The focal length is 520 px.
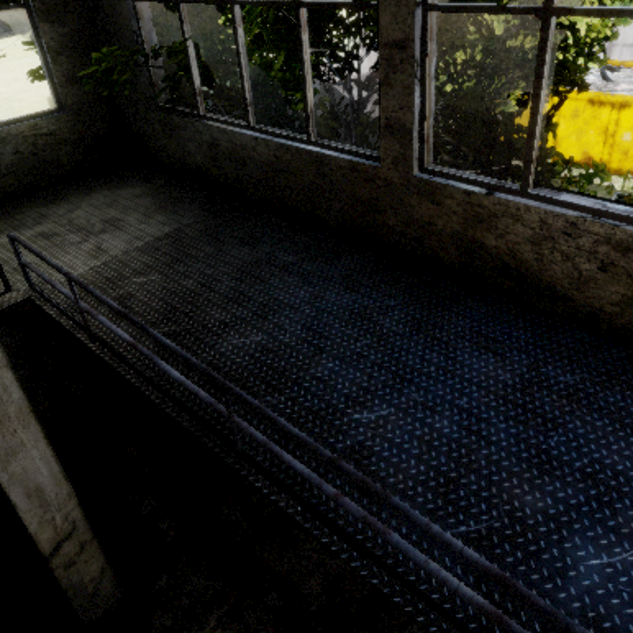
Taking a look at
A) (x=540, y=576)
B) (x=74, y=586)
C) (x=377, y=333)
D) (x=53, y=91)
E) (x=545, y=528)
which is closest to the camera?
(x=540, y=576)

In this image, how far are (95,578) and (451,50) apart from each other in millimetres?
8049

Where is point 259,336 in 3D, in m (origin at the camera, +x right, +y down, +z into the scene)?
(-0.44, 0.14, 4.28)

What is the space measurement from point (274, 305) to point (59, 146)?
4524 mm

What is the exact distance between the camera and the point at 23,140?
6.69 metres

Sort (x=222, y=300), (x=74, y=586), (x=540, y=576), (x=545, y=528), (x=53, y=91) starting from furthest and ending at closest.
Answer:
(x=53, y=91), (x=74, y=586), (x=222, y=300), (x=545, y=528), (x=540, y=576)

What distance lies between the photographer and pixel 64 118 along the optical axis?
6920 millimetres

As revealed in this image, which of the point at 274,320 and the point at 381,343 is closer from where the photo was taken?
the point at 381,343

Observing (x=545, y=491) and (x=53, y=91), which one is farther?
(x=53, y=91)

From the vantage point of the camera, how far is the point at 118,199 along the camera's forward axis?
264 inches

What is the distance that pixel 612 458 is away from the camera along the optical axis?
313cm

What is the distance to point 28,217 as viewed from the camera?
6.47m

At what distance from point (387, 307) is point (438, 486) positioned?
1696 millimetres

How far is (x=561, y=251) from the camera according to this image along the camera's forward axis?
3.80m

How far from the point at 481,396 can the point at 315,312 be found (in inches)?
60.4

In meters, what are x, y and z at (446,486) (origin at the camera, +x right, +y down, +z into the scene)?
(0.75, 0.94, 3.10)

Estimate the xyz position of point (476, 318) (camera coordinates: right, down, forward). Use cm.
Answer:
(130, 0, 422)

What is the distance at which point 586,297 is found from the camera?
386 cm

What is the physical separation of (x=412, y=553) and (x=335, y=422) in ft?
3.99

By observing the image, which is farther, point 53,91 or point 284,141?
point 53,91

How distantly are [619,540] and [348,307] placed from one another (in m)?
2.45

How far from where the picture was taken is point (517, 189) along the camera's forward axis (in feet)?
12.6

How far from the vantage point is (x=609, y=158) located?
52.4 feet
